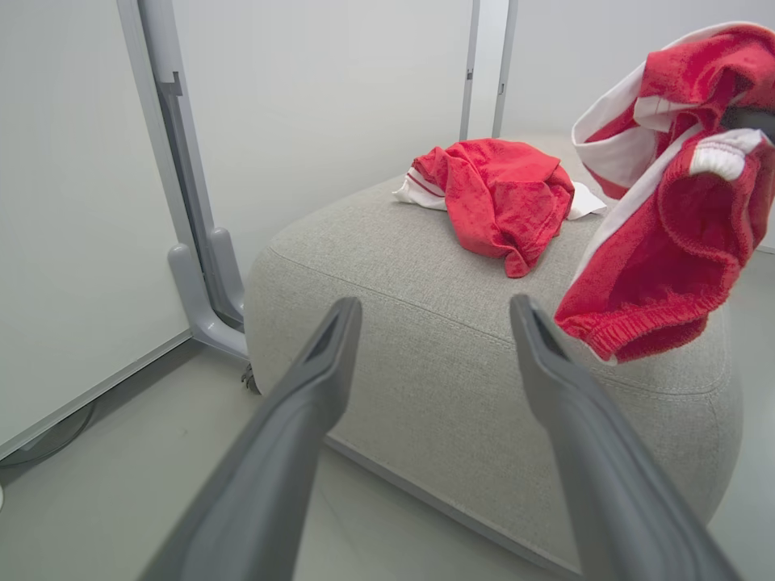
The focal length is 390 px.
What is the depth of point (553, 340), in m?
0.081
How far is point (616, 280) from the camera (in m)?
0.224
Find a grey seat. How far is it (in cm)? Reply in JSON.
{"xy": [437, 428], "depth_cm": 38.9}
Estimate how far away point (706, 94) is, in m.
0.183
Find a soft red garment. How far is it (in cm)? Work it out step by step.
Position in the image: (502, 182)
Endpoints: (454, 227), (559, 162)
Apparent size = √((559 − 454)² + (227 − 162)²) = 123 px
Real size ≈ 13.1 cm
Depth = focal length × real size / apparent size = 390 × 13.1 / 123 = 41.5 cm
